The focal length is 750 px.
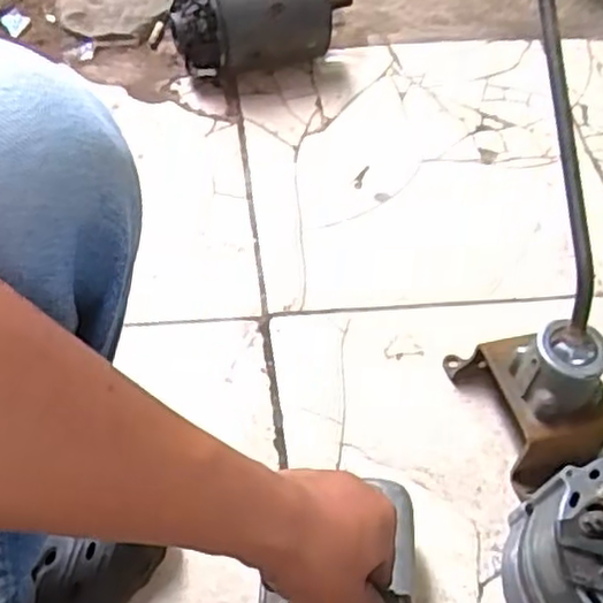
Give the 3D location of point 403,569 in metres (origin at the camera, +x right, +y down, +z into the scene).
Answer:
(0.073, 0.193, 0.532)

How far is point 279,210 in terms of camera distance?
802 mm

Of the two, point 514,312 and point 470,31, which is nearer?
point 514,312

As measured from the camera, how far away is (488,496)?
64.1 centimetres

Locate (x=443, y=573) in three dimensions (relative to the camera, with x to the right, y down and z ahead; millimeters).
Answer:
(115, 221, 600)

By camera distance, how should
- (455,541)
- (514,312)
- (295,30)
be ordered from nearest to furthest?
(455,541) → (514,312) → (295,30)

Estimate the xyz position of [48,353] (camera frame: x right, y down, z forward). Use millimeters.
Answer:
(-84, 18, 245)

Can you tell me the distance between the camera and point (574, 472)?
1.641 feet

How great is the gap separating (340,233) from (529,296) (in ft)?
0.650

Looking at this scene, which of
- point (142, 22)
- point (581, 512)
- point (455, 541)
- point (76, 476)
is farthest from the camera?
point (142, 22)

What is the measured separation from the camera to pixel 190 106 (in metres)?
0.881

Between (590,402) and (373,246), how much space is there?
0.272 metres

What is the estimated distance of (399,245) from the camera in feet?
2.566

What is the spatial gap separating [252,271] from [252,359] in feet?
0.327

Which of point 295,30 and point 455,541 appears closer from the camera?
point 455,541

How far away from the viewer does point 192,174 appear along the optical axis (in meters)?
0.812

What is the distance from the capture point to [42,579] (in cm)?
50.6

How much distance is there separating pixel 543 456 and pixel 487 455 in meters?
0.057

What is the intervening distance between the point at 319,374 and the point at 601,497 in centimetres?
28.3

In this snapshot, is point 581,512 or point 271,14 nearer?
point 581,512

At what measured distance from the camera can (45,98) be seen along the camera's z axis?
0.269 m

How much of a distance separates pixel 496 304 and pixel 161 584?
0.410 m

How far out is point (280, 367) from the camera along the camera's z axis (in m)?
0.698
